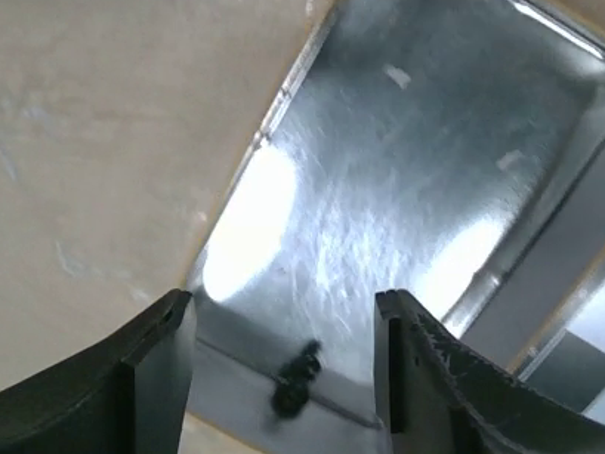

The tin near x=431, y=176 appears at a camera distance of 24.9 cm.
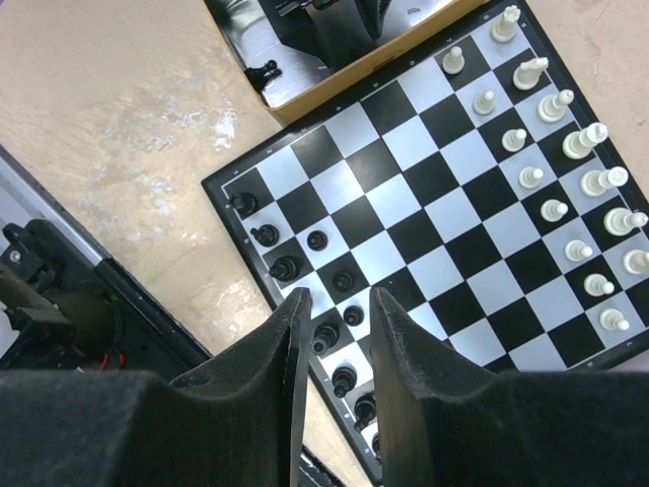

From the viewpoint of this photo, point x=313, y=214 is 34.4 cm away.
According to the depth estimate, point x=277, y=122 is 36.5 cm from the camera.
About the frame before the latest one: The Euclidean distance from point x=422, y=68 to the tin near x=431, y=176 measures 4.2 cm.
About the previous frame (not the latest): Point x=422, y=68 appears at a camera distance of 23.4 cm.
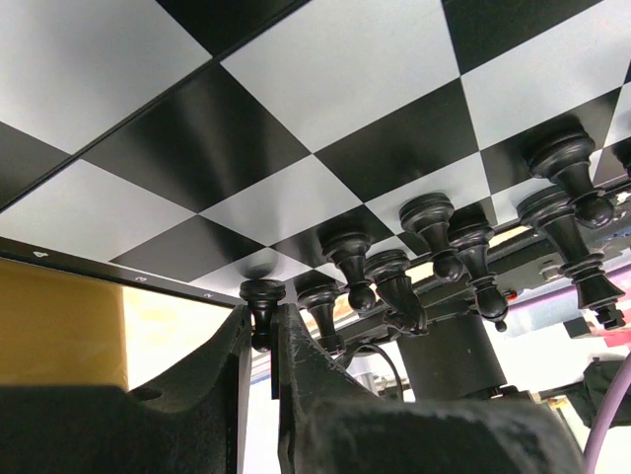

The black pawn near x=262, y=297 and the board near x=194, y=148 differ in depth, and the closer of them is the board.
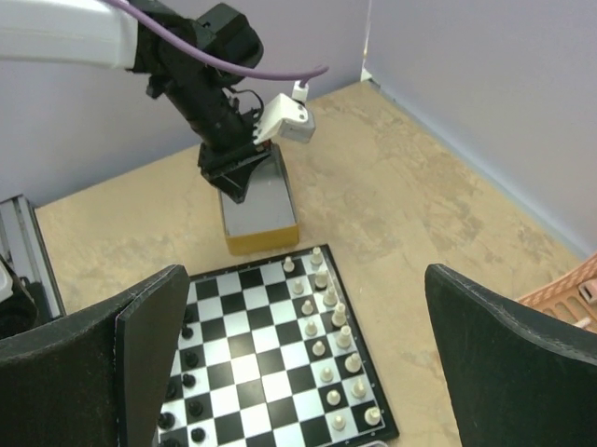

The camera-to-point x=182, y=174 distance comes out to 73.9 cm.
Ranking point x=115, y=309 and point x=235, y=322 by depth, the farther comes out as point x=235, y=322.
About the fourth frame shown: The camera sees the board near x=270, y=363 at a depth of 51.3 cm.
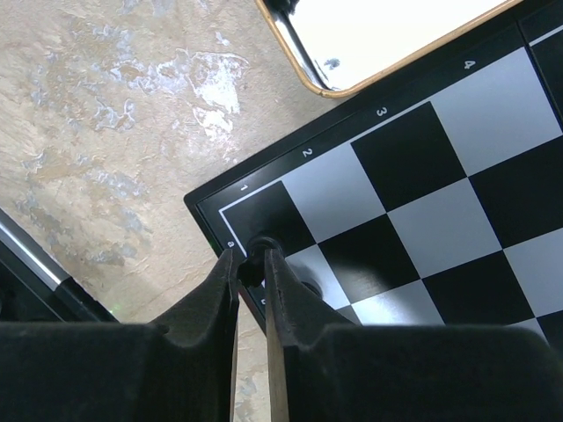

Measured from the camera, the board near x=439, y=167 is 14.6 cm away.
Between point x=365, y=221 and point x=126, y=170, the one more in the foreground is point x=365, y=221.
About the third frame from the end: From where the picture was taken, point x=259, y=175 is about 9.2 cm away.
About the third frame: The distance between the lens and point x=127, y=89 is 6.1 cm.
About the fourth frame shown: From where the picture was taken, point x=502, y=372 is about 8.8 cm away.
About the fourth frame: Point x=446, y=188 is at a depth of 71.0 cm.
